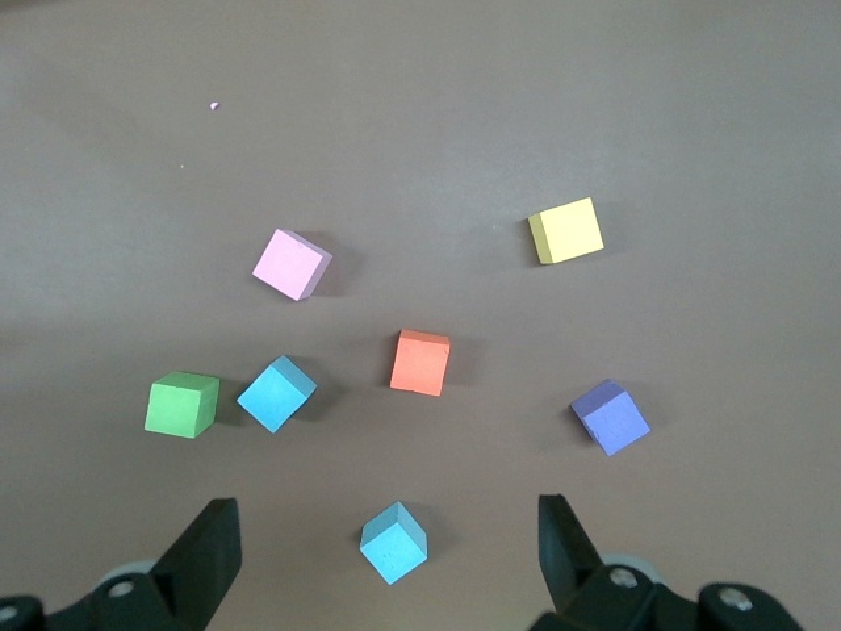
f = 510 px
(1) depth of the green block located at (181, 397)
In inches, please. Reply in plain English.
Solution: The distance between the lens and the green block located at (181, 397) is 23.3 inches.
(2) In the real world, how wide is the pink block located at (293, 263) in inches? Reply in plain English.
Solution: The true width of the pink block located at (293, 263) is 2.6 inches.
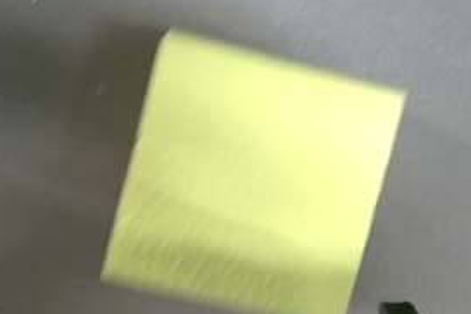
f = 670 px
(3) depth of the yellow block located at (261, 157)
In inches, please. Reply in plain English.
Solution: The distance between the lens and the yellow block located at (261, 157) is 6.1 inches.
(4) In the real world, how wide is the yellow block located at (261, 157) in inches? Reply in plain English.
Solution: The true width of the yellow block located at (261, 157) is 2.2 inches.
